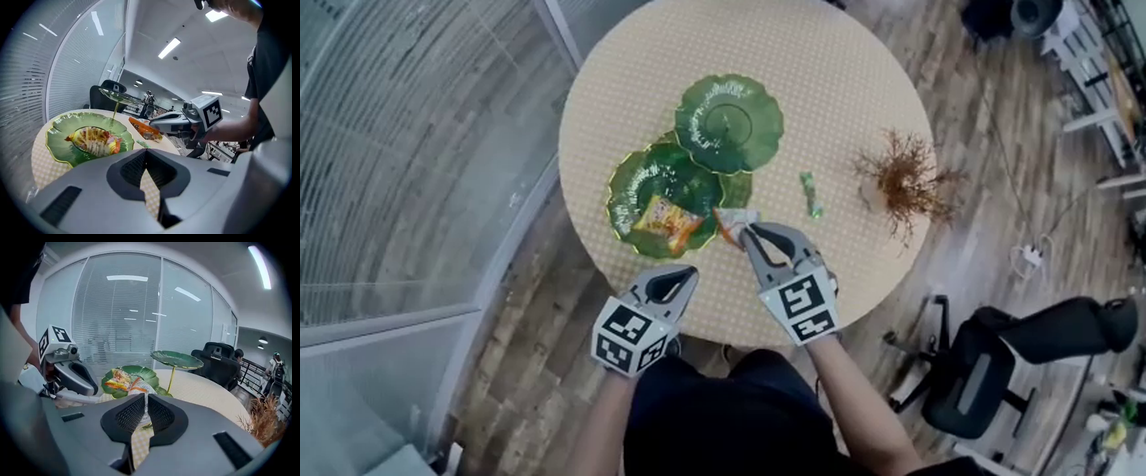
is the low plate seen at 147,370 closer than 50 centimeters to the camera yes
How far from the point at 102,373 is the low plate seen at 147,370? approx. 83.8 centimeters
Going by depth from the camera, is the point at 102,373 the nearer one relative to the point at 207,389? no
Compute the depth of the point at 146,300 in camera coordinates. approx. 67.1 centimeters
Is the distance from the camera to the point at 148,372 greater than the distance to the point at 169,336? no
